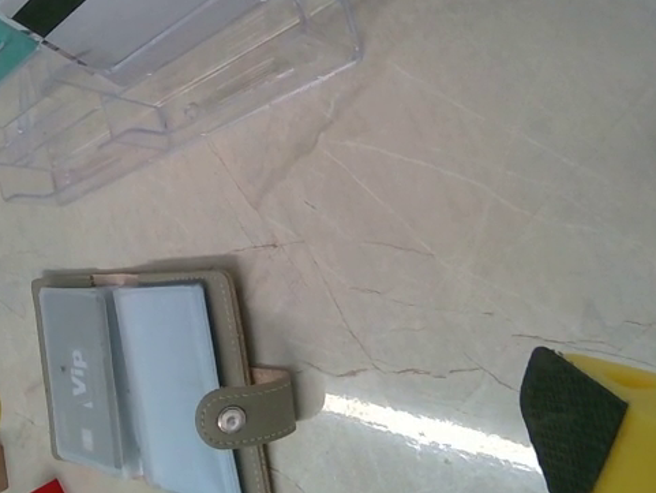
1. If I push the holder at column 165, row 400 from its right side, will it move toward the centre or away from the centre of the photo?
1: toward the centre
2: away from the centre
2
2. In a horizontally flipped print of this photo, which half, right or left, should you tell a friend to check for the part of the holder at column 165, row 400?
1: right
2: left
1
